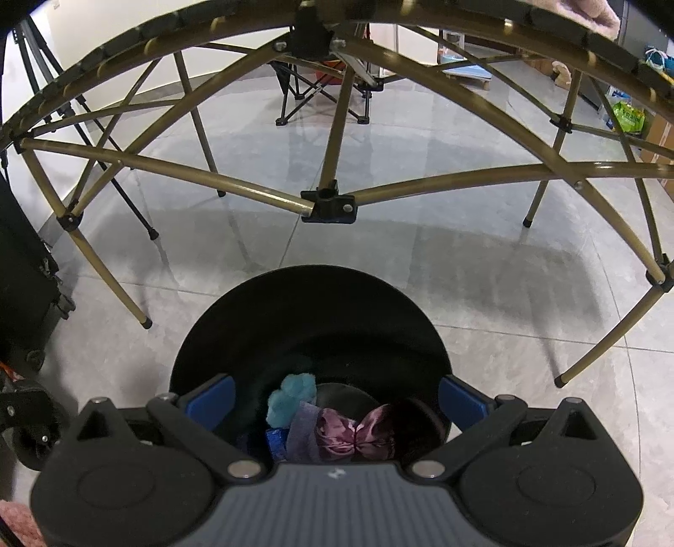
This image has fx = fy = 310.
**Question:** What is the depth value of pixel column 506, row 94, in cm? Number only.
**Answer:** 132.4

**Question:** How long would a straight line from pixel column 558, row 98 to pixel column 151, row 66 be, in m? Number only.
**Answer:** 2.582

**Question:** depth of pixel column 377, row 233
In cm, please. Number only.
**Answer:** 68.1

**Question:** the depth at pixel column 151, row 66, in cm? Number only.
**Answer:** 36.9

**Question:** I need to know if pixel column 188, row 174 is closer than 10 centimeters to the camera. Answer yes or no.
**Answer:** no

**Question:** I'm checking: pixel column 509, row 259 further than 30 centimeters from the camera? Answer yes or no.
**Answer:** yes

